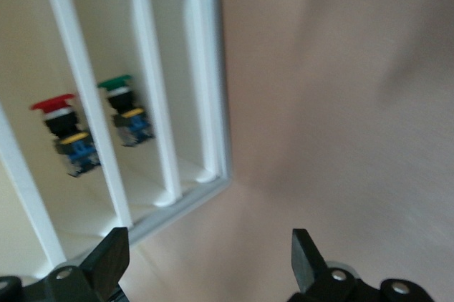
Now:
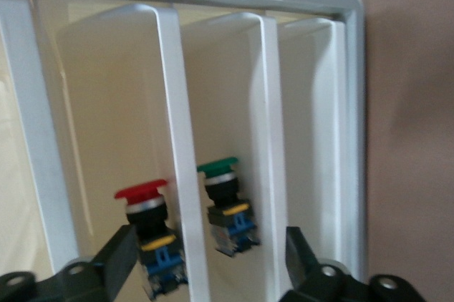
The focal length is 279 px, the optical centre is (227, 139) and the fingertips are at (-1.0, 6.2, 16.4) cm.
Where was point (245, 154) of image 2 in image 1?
[135, 71]
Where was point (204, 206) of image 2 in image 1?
[108, 114]
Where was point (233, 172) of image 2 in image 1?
[128, 86]
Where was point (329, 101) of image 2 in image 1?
[196, 29]
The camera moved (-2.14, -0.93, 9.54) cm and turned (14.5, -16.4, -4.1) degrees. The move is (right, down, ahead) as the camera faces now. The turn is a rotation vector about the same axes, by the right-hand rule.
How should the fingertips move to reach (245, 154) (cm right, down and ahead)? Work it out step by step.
In image 1: (135, 71)
Lens distortion: small, but there's too little parallax to triangulate reliably
Depth ≈ 22.1 cm
Right of the camera = (x − centre x) × depth ÷ focal length = (245 − 227) × 22.1 ÷ 279 = 1.4 cm
Down from the camera = (y − centre y) × depth ÷ focal length = (154 − 139) × 22.1 ÷ 279 = 1.2 cm
From the fingertips = (right, down, depth) − fingertips = (1.4, 1.2, 22.1) − (-1.0, 6.2, 16.4) = (2.4, -5.0, 5.7) cm
Between the fingers? no
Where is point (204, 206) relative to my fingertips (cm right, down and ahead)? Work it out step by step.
In image 1: (108, 114)
Lens distortion: small
Without the rotation = (108, 114) rotated by (-14.5, 16.4, 4.1) degrees = (194, 180)
Parallax in y = 180 − 206 = -26 px
Pixels from centre = 180 − 139 = 41 px
Depth = (focal length × move down − pixels from centre × move ahead) ÷ parallax = (279 × (-0.93) − 41 × 9.54) ÷ (-26) = (-259.47 − 391.14) ÷ (-26) = -650.61 ÷ (-26) = 25.0 cm
Right of the camera = (x − centre x) × depth ÷ focal length = (204 − 227) × 25.0 ÷ 279 = -2.1 cm
Down from the camera = (y − centre y) × depth ÷ focal length = (206 − 139) × 25.0 ÷ 279 = 6.0 cm
From the fingertips = (right, down, depth) − fingertips = (-2.1, 6.0, 25.0) − (-1.0, 6.2, 16.4) = (-1.1, -0.2, 8.6) cm
Between the fingers? no
